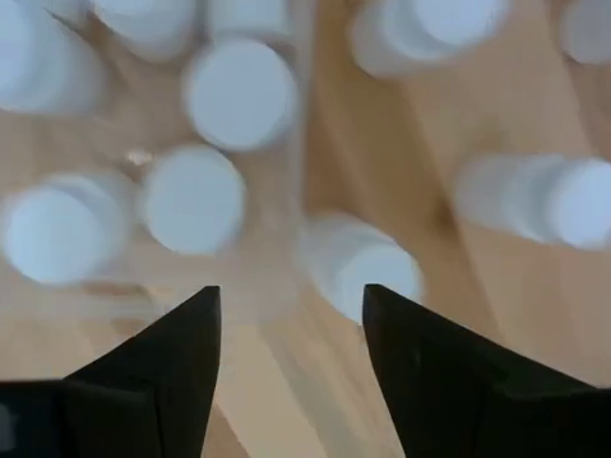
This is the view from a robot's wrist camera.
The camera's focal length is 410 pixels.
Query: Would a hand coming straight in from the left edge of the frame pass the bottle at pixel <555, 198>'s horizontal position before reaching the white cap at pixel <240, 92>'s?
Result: no
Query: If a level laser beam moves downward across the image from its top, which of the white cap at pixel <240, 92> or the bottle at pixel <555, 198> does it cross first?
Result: the white cap
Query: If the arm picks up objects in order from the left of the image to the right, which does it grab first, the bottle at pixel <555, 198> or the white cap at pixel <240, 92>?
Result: the white cap
